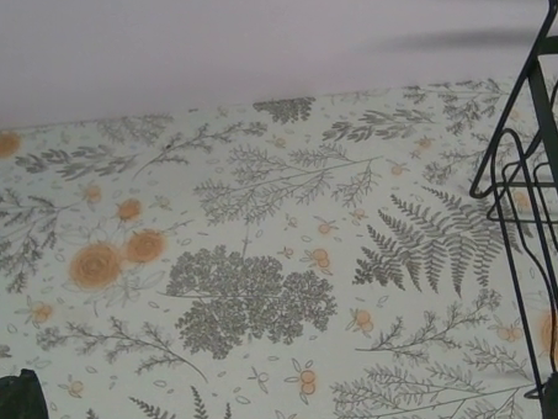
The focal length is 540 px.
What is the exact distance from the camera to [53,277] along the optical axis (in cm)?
41.6

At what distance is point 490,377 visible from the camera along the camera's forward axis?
1.237ft

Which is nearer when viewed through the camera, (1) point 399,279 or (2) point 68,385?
(2) point 68,385

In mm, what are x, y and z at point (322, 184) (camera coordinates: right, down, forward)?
(37, -22, 462)

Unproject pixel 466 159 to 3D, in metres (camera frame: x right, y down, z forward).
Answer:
(0.167, -0.045, 0.475)

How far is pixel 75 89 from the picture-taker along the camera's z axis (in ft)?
1.520

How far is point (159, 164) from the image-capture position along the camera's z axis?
0.472 meters

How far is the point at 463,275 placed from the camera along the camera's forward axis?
41.7 cm

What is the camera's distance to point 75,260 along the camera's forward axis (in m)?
0.423

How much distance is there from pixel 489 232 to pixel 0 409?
0.416 meters

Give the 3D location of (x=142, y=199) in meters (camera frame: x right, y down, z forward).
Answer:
(-0.116, -0.009, 0.453)

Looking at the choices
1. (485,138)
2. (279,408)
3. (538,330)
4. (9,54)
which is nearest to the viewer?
(279,408)

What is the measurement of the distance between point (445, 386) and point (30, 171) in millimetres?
382

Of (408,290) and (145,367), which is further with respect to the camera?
(408,290)

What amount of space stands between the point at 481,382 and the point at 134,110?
370mm

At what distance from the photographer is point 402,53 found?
48.0 cm

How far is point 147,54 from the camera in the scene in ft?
1.452

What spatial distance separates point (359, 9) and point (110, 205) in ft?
0.859

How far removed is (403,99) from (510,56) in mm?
108

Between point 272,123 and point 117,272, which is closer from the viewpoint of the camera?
point 117,272

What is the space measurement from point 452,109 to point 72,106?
1.157 ft

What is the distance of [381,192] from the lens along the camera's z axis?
45.7cm

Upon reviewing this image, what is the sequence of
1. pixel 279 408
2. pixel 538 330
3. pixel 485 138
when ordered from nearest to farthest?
pixel 279 408
pixel 538 330
pixel 485 138
